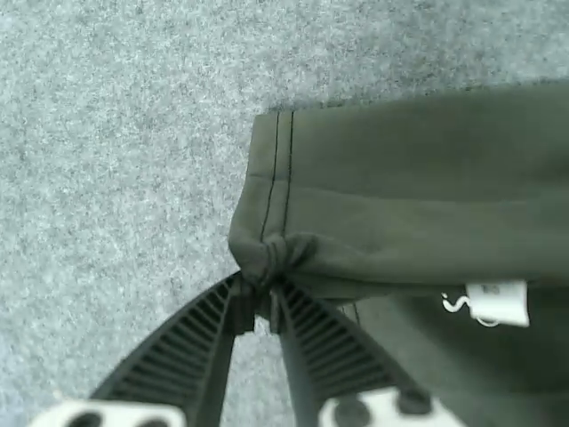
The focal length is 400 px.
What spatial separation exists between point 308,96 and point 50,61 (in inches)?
6.20

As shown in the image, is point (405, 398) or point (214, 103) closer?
point (405, 398)

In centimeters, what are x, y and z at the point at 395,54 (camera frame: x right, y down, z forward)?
(5.8, -8.2, 20.8)

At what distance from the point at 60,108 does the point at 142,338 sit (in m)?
0.144

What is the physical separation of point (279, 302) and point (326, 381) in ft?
0.112

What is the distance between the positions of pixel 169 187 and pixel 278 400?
0.437 feet

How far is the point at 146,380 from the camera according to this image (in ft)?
0.278

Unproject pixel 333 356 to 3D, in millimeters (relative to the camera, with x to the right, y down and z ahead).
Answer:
(12, 33, 92)

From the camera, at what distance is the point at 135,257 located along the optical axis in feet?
0.764

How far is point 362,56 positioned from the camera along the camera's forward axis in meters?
0.211

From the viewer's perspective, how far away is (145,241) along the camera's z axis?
23.2cm

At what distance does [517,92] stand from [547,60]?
2.6 cm

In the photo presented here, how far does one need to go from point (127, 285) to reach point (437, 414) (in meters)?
0.200

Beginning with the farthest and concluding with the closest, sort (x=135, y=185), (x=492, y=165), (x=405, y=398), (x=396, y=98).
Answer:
(x=135, y=185) → (x=396, y=98) → (x=492, y=165) → (x=405, y=398)

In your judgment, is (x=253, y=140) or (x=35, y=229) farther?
(x=35, y=229)

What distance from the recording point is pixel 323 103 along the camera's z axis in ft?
0.701

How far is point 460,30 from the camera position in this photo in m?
0.203

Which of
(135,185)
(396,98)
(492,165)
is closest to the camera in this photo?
(492,165)

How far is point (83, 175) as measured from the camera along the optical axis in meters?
0.238

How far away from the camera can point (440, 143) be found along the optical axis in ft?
0.621

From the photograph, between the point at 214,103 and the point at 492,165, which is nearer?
the point at 492,165

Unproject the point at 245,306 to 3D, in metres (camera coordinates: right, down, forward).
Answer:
(-0.011, 0.028, 0.120)

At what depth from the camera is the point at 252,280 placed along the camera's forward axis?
4.99 inches
